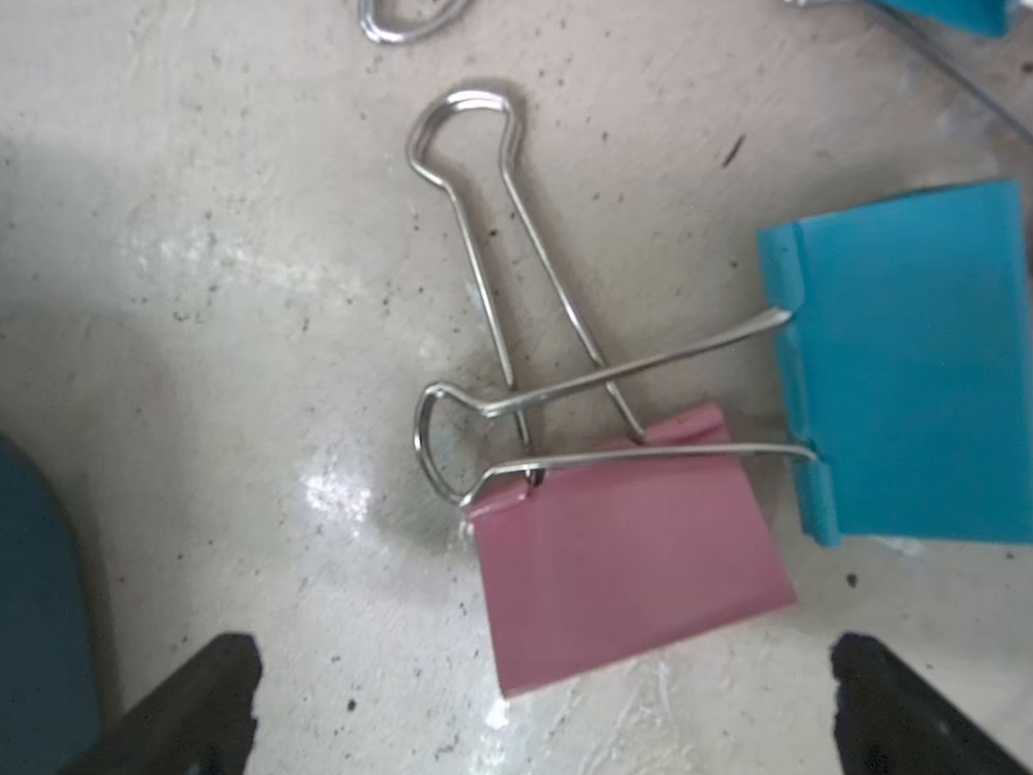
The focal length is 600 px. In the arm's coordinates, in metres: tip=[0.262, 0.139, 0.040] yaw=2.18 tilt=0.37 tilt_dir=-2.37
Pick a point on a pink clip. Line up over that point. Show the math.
Pink clip: pixel (624, 573)
Where the gripper would land: (551, 648)
Offset right in the image ≈ 0.012 m
Offset up in the image ≈ 0.011 m
Image right, in the arm's axes = (cos(yaw), sin(yaw)) = (cos(2.18), sin(2.18)) = (-0.572, 0.820)
Image up, in the arm's axes = (-sin(yaw), cos(yaw)) = (-0.820, -0.572)
Move = offset right * image right + offset up * image up = 0.012 * (-0.572, 0.820) + 0.011 * (-0.820, -0.572) = (-0.016, 0.004) m
Goal = tip + move = (0.262, 0.139) + (-0.016, 0.004) = (0.246, 0.143) m
Distance to move = sqrt((-0.016)^2 + 0.004^2) = 0.016 m
Lined up before moving (within 0.02 m)? 0.016 < 0.02, so yes
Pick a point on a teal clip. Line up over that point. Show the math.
Teal clip: pixel (912, 369)
Where the gripper would land: (551, 648)
Offset right in the image ≈ 0.055 m
Offset up in the image ≈ 0.046 m
Image right, in the arm's axes = (cos(yaw), sin(yaw)) = (cos(2.18), sin(2.18)) = (-0.572, 0.820)
Image up, in the arm's axes = (-sin(yaw), cos(yaw)) = (-0.820, -0.572)
Move = offset right * image right + offset up * image up = 0.055 * (-0.572, 0.820) + 0.046 * (-0.820, -0.572) = (-0.069, 0.019) m
Goal = tip + move = (0.262, 0.139) + (-0.069, 0.019) = (0.193, 0.158) m
Distance to move = sqrt((-0.069)^2 + 0.019^2) = 0.072 m
Lined up before moving (within 0.02 m)? 0.072 >= 0.02, so no
